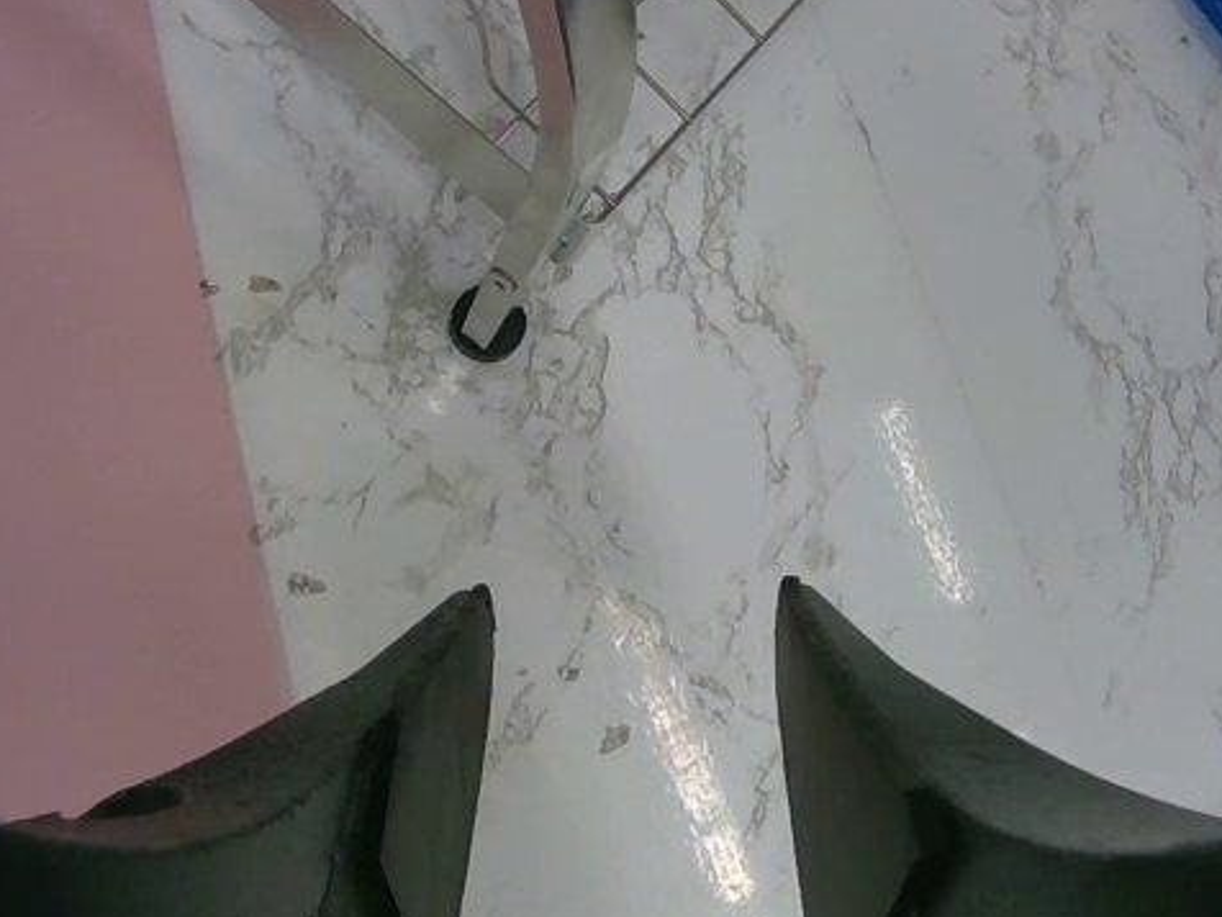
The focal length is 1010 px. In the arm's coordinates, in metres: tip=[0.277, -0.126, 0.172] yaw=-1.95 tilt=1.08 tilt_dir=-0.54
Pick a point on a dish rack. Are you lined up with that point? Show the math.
Dish rack: pixel (537, 19)
Spot straight below the gripper: (484, 641)
Gap right in the image: about -0.016 m, ignoring height (the point only appears right of the landing spot because of the viewpoint)
Gap up in the image: about 0.094 m
Image right, in the arm's axes = (cos(yaw), sin(yaw)) = (cos(-1.95), sin(-1.95)) = (-0.370, -0.929)
Image up, in the arm's axes = (-sin(yaw), cos(yaw)) = (0.929, -0.370)
Move = gap right * image right + gap up * image up = -0.016 * (-0.370, -0.929) + 0.094 * (0.929, -0.370) = (0.093, -0.020) m
New position = tip + move = (0.277, -0.126) + (0.093, -0.020) = (0.370, -0.146) m
Distance to move = sqrt(0.093^2 + (-0.020)^2) = 0.095 m
Lined up (within 0.02 m)? 0.095 >= 0.02, so no
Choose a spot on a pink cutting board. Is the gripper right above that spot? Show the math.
Pink cutting board: pixel (42, 620)
Spot straight below the gripper: (484, 641)
Gap right in the image: about -0.118 m
Gap up in the image: about 0.005 m
Image right, in the arm's axes = (cos(yaw), sin(yaw)) = (cos(-1.95), sin(-1.95)) = (-0.370, -0.929)
Image up, in the arm's axes = (-sin(yaw), cos(yaw)) = (0.929, -0.370)
Move = gap right * image right + gap up * image up = -0.118 * (-0.370, -0.929) + 0.005 * (0.929, -0.370) = (0.048, 0.108) m
New position = tip + move = (0.277, -0.126) + (0.048, 0.108) = (0.325, -0.018) m
Distance to move = sqrt(0.048^2 + 0.108^2) = 0.118 m
Lined up (within 0.02 m)? 0.118 >= 0.02, so no
